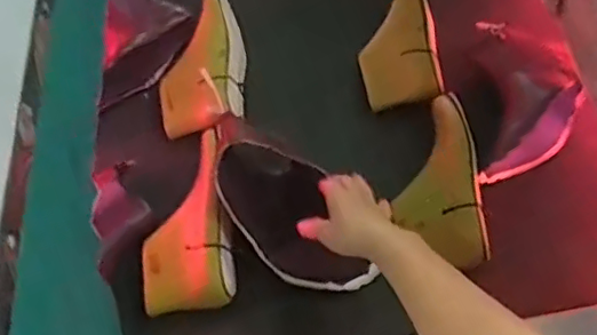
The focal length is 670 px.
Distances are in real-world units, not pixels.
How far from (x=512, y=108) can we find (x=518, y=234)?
19.0 centimetres

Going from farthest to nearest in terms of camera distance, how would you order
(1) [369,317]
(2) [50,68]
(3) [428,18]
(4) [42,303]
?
1. (3) [428,18]
2. (1) [369,317]
3. (2) [50,68]
4. (4) [42,303]

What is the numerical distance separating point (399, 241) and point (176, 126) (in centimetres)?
44.5

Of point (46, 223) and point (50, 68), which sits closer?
point (46, 223)

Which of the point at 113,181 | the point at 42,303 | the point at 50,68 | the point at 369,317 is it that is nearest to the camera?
the point at 42,303

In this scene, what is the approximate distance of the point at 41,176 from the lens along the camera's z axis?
1.913ft

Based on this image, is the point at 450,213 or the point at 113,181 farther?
the point at 113,181

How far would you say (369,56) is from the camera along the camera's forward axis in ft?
3.058

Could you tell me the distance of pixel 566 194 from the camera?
0.870m

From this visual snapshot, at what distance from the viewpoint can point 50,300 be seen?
0.548m

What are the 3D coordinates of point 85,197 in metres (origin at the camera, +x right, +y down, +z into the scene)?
(-0.207, 0.029, 0.668)

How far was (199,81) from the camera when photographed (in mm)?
902

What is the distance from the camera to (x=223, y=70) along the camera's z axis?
3.071ft

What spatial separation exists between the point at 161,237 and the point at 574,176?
53.3 centimetres

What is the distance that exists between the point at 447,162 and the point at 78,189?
1.314 feet

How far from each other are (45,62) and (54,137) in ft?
0.242

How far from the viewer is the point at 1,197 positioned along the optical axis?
510 mm

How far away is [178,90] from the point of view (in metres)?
0.937

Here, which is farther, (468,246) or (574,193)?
(574,193)

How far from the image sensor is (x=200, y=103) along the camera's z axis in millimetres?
886

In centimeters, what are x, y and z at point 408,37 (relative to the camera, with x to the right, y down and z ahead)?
(15.2, -17.9, 92.0)

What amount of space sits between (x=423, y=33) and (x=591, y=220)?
1.096 feet

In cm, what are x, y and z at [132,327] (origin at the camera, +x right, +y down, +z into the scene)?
(-18.5, 17.9, 75.6)
